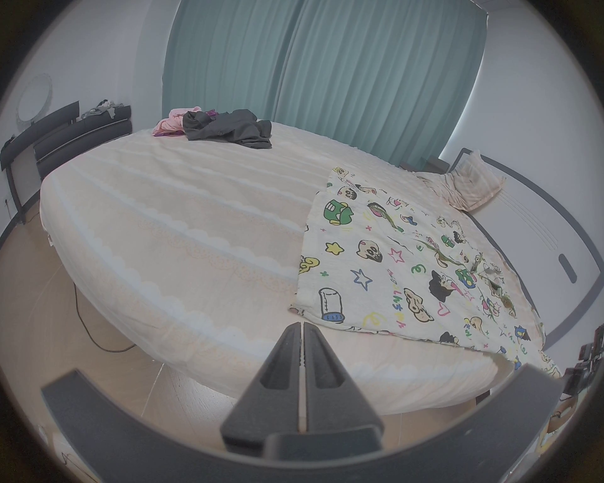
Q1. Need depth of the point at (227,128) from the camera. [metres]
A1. 0.408 metres.

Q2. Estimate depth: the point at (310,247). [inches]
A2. 7.5 inches.

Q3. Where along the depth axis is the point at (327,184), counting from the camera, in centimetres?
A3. 35.2 centimetres.

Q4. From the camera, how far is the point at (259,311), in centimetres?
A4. 12.7 centimetres.

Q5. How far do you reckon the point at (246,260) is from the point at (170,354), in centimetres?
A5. 11.0 centimetres.

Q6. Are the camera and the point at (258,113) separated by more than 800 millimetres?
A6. Yes.

